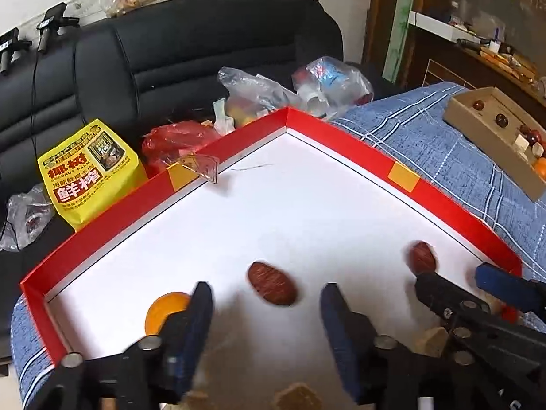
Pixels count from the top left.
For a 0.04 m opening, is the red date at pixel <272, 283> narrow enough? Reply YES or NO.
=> YES.
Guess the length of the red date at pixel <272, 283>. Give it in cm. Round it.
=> Roughly 3 cm.
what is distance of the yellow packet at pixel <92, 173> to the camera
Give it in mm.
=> Roughly 557 mm.
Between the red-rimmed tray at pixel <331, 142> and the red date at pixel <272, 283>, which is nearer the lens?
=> The red date.
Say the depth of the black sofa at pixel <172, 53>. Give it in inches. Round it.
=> Roughly 30 in.
